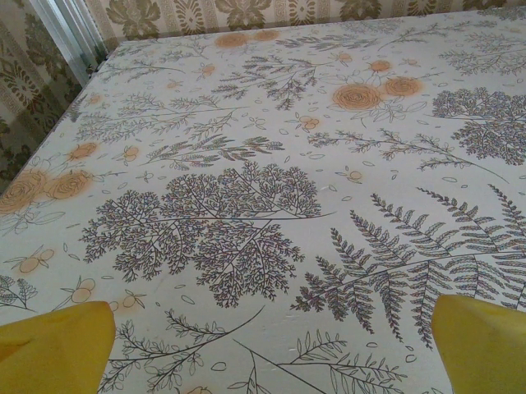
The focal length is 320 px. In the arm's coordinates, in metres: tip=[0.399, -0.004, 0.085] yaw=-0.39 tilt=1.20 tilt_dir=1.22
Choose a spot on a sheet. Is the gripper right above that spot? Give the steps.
Sheet: pixel (271, 197)
Spot straight below the gripper: (287, 376)
Offset right in the picture ≈ -0.005 m
Offset up in the picture ≈ 0.107 m
Picture right, in the arm's axes = (cos(yaw), sin(yaw)) = (cos(-0.39), sin(-0.39)) = (0.925, -0.380)
Picture up, in the arm's axes = (-sin(yaw), cos(yaw)) = (0.380, 0.925)
Move = offset right × picture right + offset up × picture up = -0.005 × (0.925, -0.380) + 0.107 × (0.380, 0.925) = (0.036, 0.101) m
Target = tip + move = (0.399, -0.004) + (0.036, 0.101) = (0.435, 0.097) m
Length of the move = √(0.036² + 0.101²) = 0.107 m
Lined up (within 0.02 m)? 0.107 ≥ 0.02, so no
